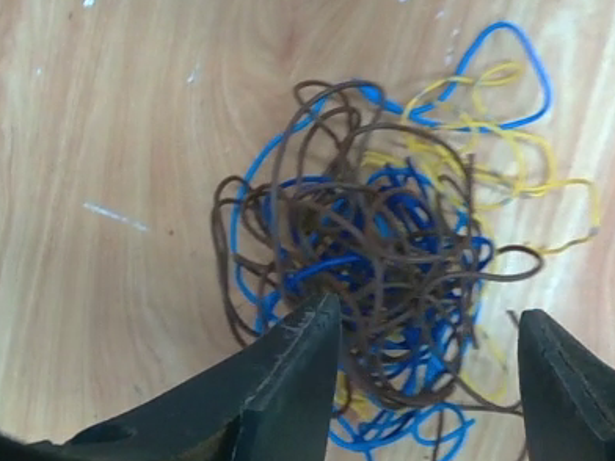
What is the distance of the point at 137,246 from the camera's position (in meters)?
0.25

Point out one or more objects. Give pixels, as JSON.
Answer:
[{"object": "cables", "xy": [383, 239]}]

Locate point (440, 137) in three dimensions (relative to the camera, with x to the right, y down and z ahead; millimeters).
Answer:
(47, -33, 234)

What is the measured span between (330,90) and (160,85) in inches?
2.22

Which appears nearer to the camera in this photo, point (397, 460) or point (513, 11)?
point (513, 11)

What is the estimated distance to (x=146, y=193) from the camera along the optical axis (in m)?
0.24

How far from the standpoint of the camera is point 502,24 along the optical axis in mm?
227

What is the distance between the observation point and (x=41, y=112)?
0.797 feet

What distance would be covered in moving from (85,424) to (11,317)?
0.149ft

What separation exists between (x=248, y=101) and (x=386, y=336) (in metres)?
0.09

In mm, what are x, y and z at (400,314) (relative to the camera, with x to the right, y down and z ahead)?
(32, 28, 225)

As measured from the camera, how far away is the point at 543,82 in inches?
9.01

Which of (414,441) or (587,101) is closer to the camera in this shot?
(587,101)

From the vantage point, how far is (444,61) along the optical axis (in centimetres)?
23.0

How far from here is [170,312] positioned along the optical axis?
25.1cm

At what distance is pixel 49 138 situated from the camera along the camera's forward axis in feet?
0.80

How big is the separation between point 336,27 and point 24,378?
16.4 centimetres
